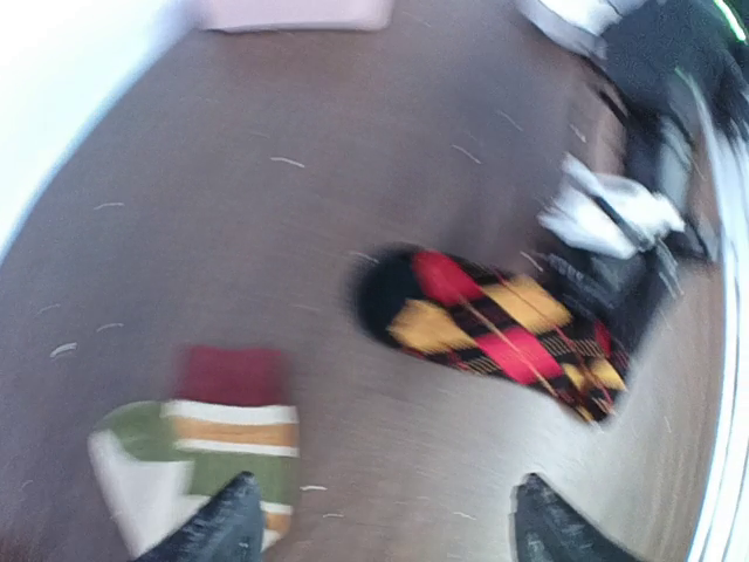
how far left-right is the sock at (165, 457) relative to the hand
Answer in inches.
Left: 6 inches.
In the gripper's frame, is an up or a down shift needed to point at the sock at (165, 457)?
Down.
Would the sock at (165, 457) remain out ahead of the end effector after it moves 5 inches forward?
No.
